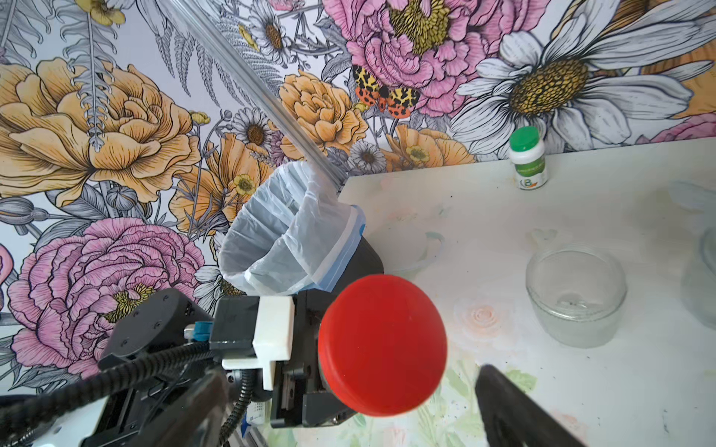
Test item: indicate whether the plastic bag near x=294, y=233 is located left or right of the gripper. left
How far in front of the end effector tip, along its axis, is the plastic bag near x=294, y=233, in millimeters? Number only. 251
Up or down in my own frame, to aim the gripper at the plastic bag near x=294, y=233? down
